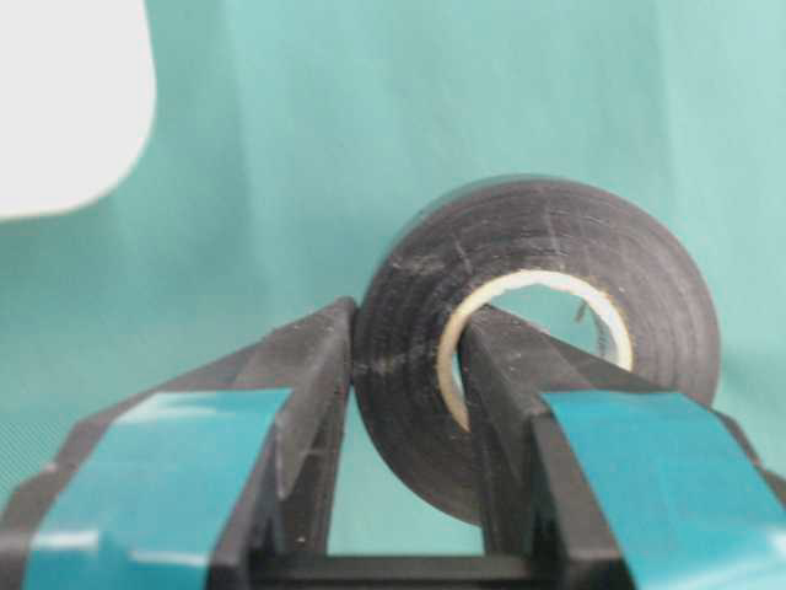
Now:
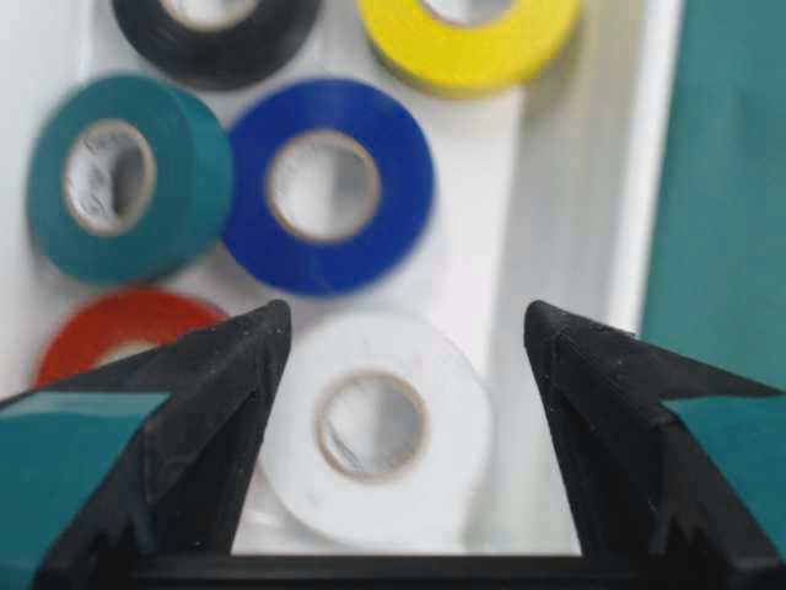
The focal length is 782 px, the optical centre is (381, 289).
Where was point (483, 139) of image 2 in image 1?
out of view
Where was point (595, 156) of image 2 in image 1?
out of view
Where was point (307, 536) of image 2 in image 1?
out of view
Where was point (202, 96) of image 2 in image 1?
out of view
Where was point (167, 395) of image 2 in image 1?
on the gripper
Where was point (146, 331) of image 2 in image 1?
out of view
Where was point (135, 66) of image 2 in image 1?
out of view
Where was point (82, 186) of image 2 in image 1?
out of view
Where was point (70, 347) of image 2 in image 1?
out of view
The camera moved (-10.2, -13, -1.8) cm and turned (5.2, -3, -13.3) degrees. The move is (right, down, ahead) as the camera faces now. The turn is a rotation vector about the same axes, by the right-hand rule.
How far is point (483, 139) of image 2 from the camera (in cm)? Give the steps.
Same point in image 1: out of view, so can't triangulate
Depth ≈ 27.4 cm
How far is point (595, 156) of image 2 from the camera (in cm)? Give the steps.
Same point in image 1: out of view, so can't triangulate
Depth ≈ 25.5 cm
